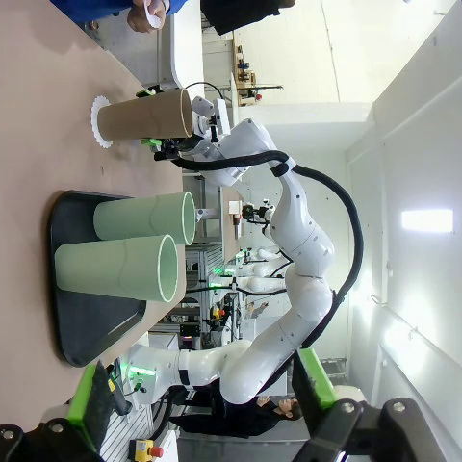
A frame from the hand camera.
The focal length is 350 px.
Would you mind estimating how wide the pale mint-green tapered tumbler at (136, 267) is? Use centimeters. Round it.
7 centimeters
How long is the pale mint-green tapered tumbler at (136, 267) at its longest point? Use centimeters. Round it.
17 centimeters
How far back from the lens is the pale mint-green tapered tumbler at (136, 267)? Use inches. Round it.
16 inches
